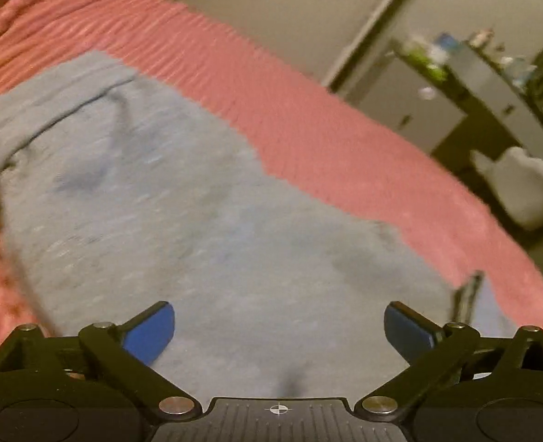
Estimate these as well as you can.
| the spot at (264, 58) distance to camera (cm) | 46.9 |
| shallower of the spot at (476, 221) and the spot at (302, 114) | spot at (302, 114) |
| the spot at (179, 236) or the spot at (287, 74) in front | spot at (179, 236) |
